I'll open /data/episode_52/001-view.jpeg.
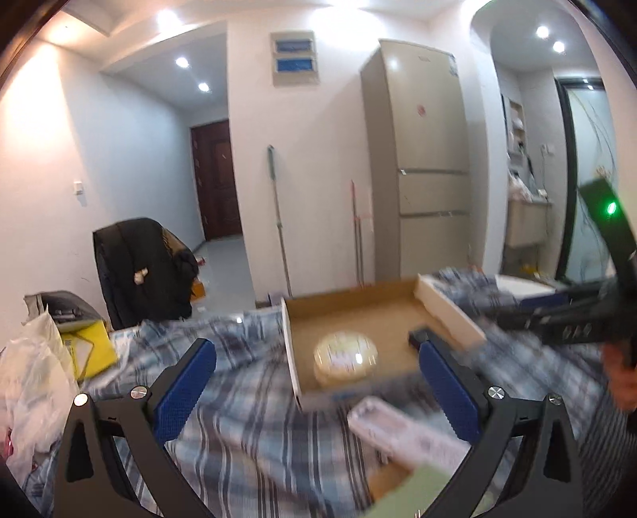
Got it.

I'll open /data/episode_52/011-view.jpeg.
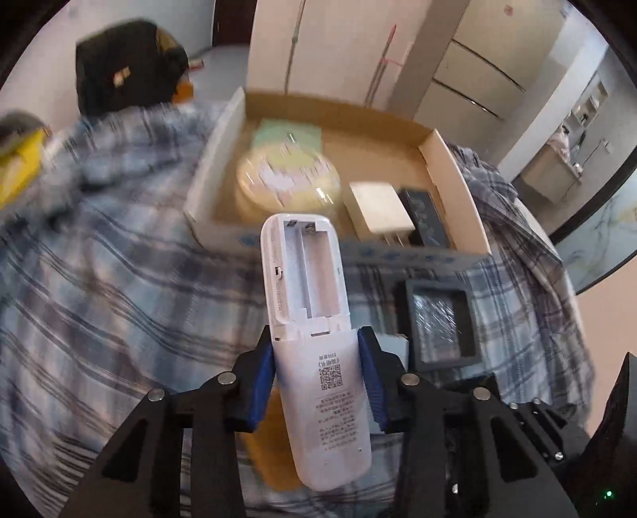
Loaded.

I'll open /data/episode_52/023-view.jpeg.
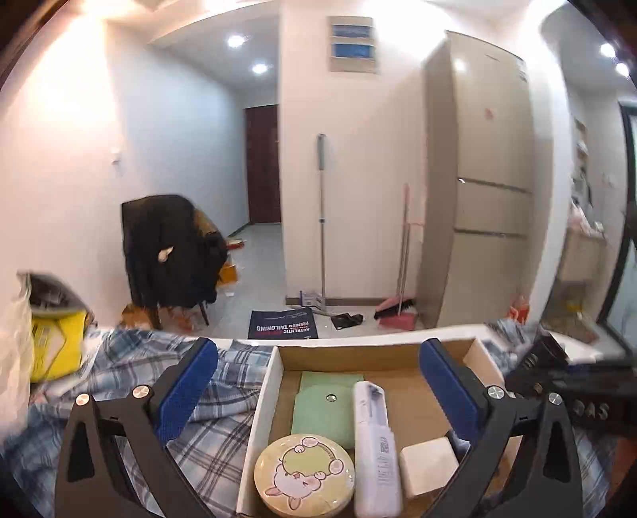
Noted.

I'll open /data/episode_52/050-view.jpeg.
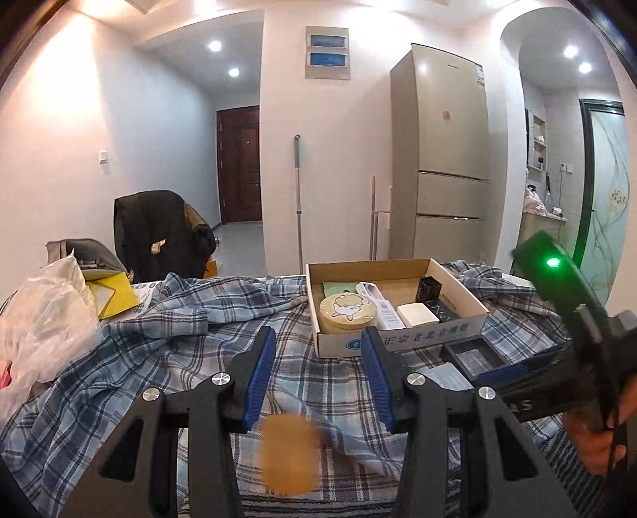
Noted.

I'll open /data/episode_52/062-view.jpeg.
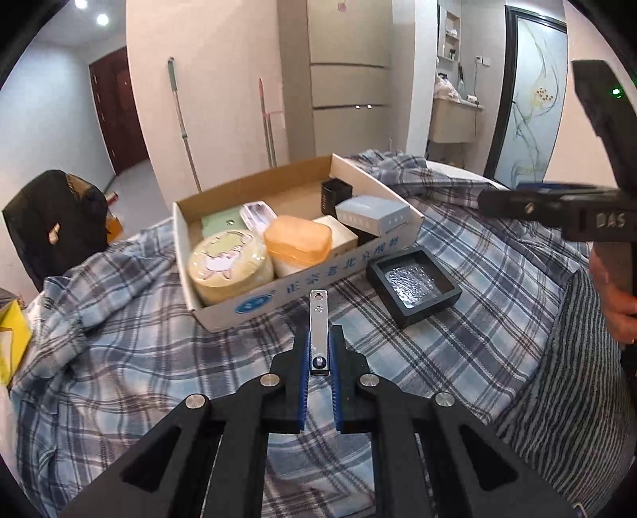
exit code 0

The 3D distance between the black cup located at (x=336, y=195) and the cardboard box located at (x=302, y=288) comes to 0.12 m.
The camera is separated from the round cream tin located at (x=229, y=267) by 0.18 m.
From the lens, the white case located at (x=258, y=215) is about 0.28 m away.
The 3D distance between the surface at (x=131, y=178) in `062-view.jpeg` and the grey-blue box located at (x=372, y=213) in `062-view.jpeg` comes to 3.77 m.
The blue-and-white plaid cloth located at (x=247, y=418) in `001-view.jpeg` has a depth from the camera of 0.23 m.
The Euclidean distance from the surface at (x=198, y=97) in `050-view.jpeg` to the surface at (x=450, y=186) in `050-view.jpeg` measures 3.64 m.
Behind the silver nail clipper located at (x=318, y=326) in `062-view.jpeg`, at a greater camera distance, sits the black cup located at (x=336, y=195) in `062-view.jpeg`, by 0.15 m.
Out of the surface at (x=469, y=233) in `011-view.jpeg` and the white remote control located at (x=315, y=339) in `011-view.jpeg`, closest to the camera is the white remote control located at (x=315, y=339) in `011-view.jpeg`.
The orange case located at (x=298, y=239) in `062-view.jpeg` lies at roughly 0.21 m from the camera.
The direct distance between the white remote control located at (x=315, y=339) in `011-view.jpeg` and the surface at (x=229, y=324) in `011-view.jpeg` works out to 0.07 m.
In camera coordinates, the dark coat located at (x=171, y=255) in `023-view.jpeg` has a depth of 1.15 m.
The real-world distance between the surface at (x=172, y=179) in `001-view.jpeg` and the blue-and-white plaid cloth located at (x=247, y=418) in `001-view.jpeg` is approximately 3.60 m.
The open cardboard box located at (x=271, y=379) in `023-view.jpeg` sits 0.22 m from the camera.
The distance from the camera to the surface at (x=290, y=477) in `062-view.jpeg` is 0.10 m.
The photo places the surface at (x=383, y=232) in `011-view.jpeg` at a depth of 0.18 m.
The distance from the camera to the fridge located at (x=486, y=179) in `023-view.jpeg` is 0.91 m.
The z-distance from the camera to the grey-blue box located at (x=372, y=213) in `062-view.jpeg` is 0.22 m.
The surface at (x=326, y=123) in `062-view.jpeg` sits 1.14 m from the camera.
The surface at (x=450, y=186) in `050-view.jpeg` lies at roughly 1.21 m from the camera.
